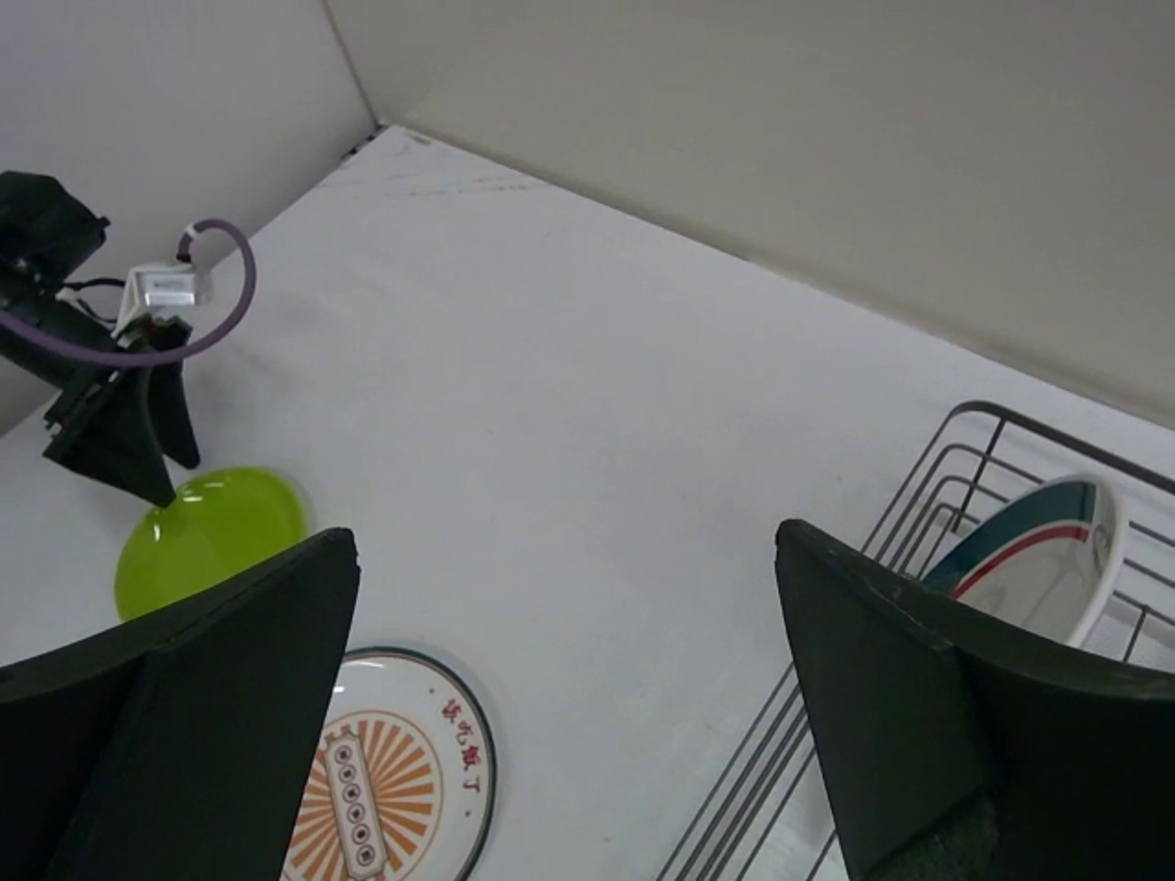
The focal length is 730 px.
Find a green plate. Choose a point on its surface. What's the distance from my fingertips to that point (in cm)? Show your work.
Where the fingertips would meet: at (565, 539), depth ≈ 14.9 cm
Green plate: at (230, 518), depth ≈ 57.9 cm
Ahead = object depth − fingertip depth = 57.9 − 14.9 = 43.0 cm
Right of the fingertips ≈ -28.4 cm
Down from the fingertips ≈ 3.9 cm
Straight-line distance = √(ahead² + right² + down²) = √(43.0² + (-28.4)² + 3.9²) = 51.7 cm
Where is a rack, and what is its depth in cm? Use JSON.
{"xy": [760, 817], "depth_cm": 42.6}
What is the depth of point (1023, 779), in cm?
6.2
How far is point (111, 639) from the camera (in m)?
0.089
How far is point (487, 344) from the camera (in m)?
0.652
